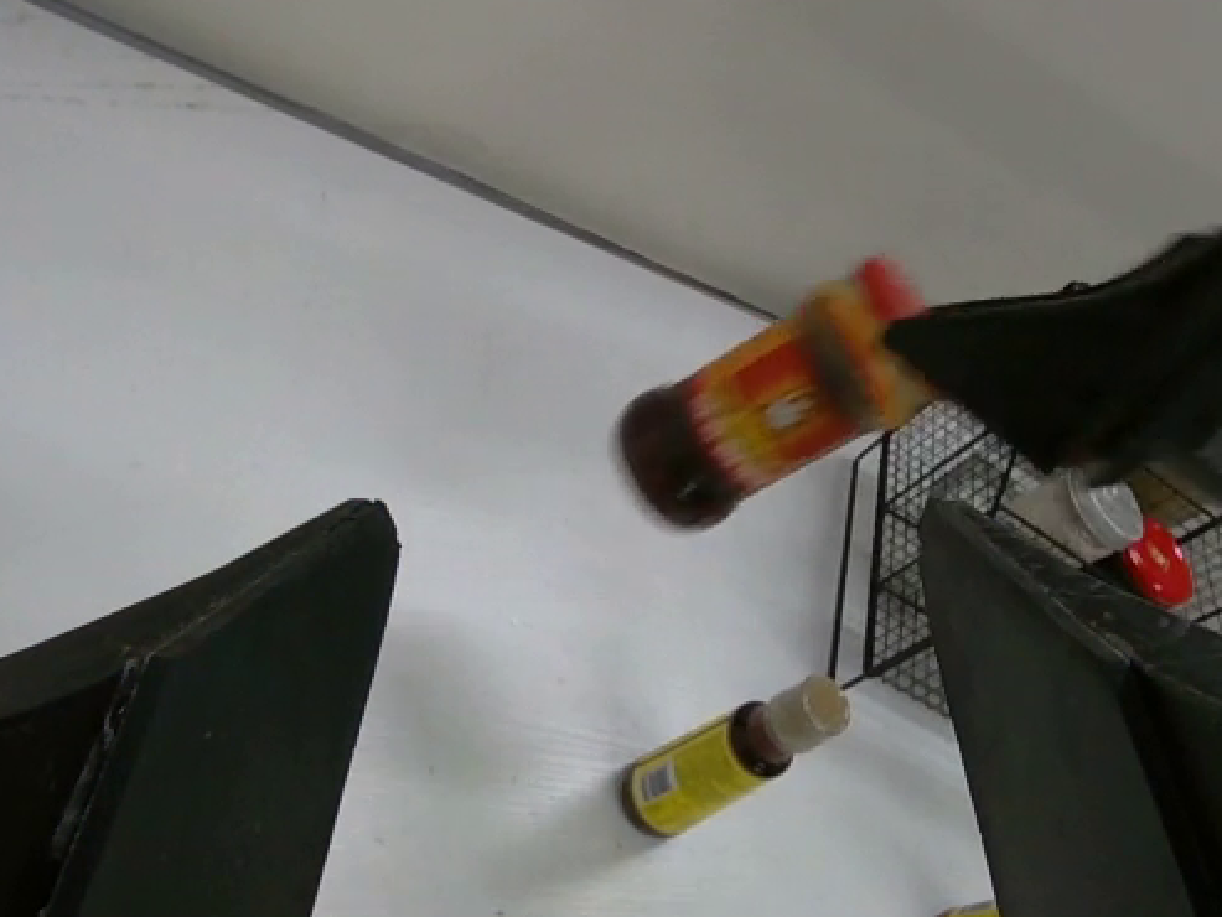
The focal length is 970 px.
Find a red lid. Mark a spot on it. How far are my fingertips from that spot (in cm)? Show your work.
Where the fingertips would meet: at (654, 520), depth ≈ 14.9 cm
Red lid: at (1158, 566), depth ≈ 62.0 cm
Forward = object depth - fingertip depth = 62.0 - 14.9 = 47.1 cm
Right of the fingertips ≈ 30.6 cm
Down from the fingertips ≈ 8.2 cm
Distance = √(forward² + right² + down²) = √(47.1² + 30.6² + 8.2²) = 56.8 cm
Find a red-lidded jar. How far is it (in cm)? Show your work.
Pixel: (811, 385)
Opposite edges: (637, 485), (879, 345)
Apparent size = √((879 - 637)² + (485 - 345)²) = 280 px
True size ≈ 11.5 cm
Distance = focal length · true size / apparent size = 970 · 11.5 / 280 = 39.8 cm
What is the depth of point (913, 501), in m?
0.776
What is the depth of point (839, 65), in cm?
68.3
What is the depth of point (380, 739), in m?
0.462
